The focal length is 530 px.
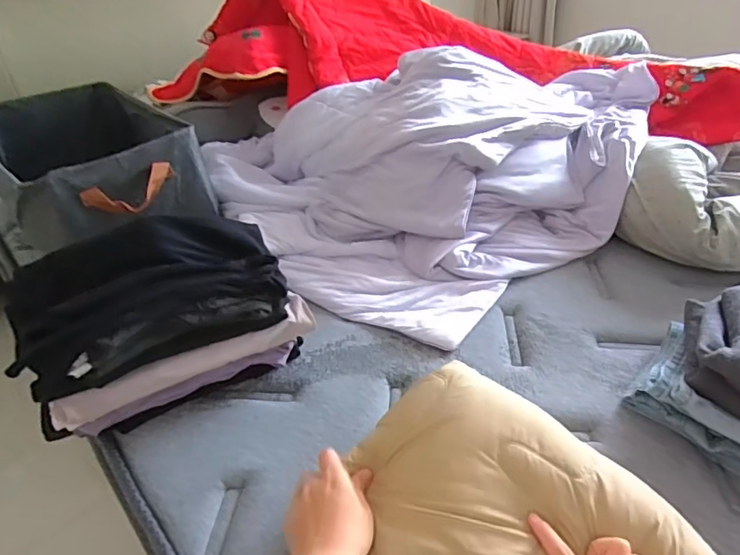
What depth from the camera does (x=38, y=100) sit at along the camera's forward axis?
1.145 meters

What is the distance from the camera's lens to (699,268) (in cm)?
83.7

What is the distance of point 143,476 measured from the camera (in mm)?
616

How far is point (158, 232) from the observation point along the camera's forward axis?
2.411ft

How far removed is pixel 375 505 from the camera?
48.5 cm

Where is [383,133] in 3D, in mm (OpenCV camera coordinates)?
(28, -268, 989)

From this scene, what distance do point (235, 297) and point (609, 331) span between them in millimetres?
537

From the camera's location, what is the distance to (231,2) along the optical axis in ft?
4.508

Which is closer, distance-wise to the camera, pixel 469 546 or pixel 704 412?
pixel 469 546

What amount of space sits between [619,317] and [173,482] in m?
0.655

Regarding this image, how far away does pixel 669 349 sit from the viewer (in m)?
0.669

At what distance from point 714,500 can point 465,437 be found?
296mm

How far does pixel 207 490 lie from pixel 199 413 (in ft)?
0.396

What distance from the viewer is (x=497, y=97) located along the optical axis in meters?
1.036

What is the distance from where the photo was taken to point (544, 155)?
983 millimetres

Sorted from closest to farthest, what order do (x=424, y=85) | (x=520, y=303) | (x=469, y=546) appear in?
(x=469, y=546), (x=520, y=303), (x=424, y=85)

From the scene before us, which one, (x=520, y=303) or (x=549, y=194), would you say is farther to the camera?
(x=549, y=194)

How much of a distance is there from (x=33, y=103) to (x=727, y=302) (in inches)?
50.38

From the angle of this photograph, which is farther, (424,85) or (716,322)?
(424,85)

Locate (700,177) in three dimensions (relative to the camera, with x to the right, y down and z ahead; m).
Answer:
(0.585, -0.179, 0.870)

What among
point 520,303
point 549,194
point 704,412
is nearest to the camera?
point 704,412

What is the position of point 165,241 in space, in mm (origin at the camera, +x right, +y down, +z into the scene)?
(-264, -47, 731)

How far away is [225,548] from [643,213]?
0.804m
